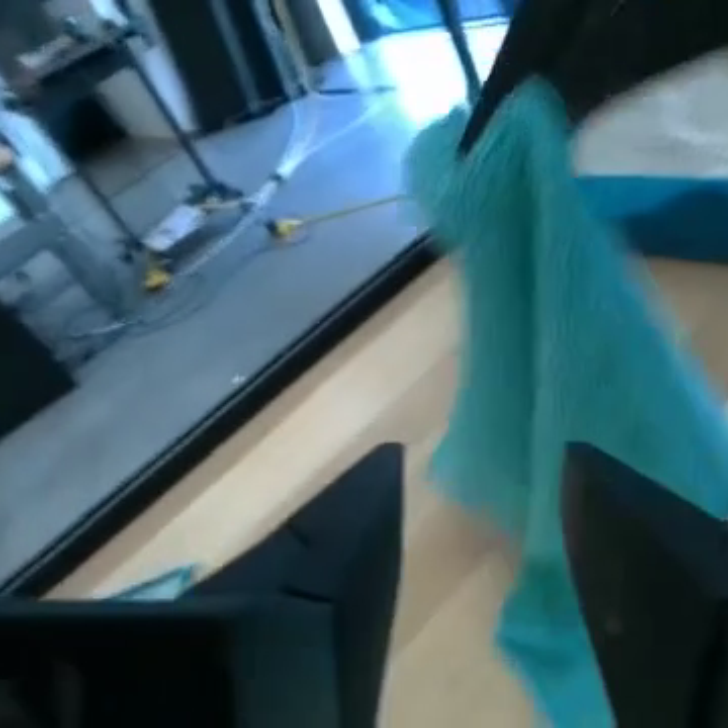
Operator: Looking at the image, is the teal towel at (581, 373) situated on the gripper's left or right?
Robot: right
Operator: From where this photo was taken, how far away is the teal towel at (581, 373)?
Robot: 6.5 inches
